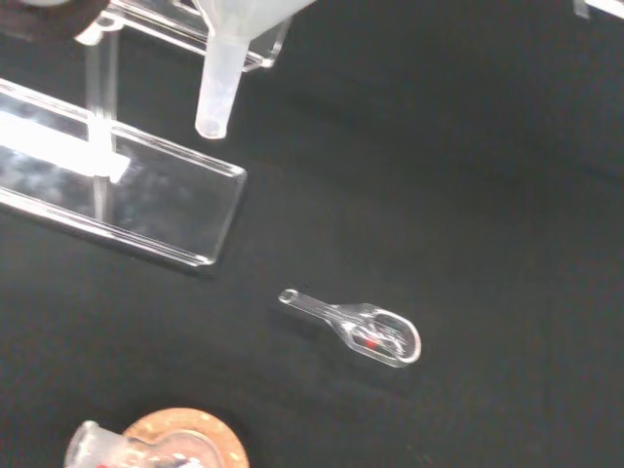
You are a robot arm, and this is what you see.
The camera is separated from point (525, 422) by 17 inches.
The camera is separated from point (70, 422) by 14 inches.
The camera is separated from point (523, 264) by 21 inches.
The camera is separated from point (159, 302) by 16 inches.
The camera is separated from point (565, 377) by 19 inches.
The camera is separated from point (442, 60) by 26 inches.
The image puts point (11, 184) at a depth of 17 inches.
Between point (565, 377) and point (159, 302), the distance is 12 inches.
